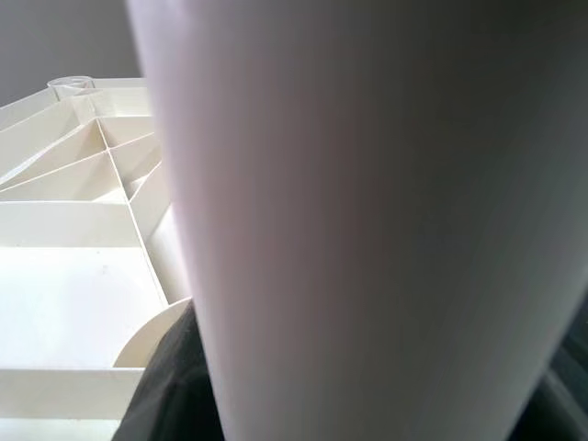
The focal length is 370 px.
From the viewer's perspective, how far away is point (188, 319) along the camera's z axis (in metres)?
0.071

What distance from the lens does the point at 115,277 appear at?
0.235m

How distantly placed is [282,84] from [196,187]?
0.061 ft

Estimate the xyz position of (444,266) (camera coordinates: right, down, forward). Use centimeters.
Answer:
(2.0, 0.7, 4.8)

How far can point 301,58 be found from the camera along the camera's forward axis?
4.0cm

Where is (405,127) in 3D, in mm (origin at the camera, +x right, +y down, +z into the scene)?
(13, -10, 42)

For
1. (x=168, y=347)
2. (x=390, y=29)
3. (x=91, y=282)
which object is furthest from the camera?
(x=91, y=282)

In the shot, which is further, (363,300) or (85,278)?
(85,278)

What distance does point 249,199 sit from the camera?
4.5 centimetres

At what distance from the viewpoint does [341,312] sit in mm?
53

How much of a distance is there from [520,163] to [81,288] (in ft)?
0.815

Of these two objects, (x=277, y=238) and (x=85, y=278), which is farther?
(x=85, y=278)

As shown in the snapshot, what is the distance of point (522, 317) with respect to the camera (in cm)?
5.9

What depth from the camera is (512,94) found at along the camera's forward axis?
40 mm

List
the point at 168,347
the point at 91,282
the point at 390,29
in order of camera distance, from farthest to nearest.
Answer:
the point at 91,282 → the point at 168,347 → the point at 390,29

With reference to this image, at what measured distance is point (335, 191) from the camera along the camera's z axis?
0.046 m

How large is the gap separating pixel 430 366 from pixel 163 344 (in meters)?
0.046

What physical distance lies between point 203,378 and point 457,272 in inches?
1.67

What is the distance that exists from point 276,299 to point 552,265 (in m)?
0.043

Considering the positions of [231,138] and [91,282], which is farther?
[91,282]

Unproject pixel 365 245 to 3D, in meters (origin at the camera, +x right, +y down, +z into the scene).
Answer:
(0.009, 0.004, 0.048)

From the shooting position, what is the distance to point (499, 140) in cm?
4.2
